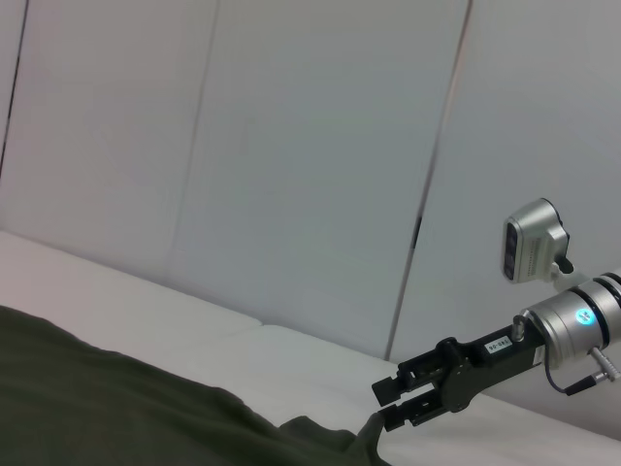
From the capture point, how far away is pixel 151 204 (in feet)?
3.220

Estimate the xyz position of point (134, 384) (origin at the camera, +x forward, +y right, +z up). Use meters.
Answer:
(0.541, -0.154, -0.135)

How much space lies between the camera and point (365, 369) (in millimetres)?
754

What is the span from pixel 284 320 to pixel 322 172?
228mm

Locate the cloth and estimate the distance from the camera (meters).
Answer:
(147, 409), 0.497 meters

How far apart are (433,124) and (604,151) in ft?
0.686

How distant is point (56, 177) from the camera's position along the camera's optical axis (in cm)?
105.4

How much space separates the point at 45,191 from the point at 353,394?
708 mm

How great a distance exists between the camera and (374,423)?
1.727 feet

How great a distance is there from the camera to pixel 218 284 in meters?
0.933

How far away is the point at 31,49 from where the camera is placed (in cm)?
106.4

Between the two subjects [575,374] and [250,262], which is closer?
[575,374]

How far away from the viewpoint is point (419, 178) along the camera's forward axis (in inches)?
31.60

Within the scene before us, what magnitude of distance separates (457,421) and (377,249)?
0.268m

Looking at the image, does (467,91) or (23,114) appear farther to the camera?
(23,114)

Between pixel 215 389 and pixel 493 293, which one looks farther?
pixel 493 293

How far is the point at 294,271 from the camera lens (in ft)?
2.887

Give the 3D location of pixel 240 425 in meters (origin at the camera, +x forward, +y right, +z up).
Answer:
(0.484, -0.052, -0.154)

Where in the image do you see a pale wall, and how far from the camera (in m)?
[310, 146], 0.864 m
